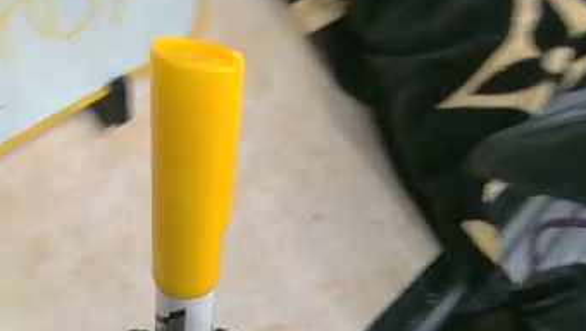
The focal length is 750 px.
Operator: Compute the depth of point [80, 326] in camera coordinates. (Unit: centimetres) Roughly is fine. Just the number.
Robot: 40
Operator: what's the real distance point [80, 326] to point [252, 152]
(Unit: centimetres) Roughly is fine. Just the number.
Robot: 20
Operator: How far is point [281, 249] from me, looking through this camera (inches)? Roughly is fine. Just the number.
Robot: 21
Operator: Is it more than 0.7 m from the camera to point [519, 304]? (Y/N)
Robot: N.
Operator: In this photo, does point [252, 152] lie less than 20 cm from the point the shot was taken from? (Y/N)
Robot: N.
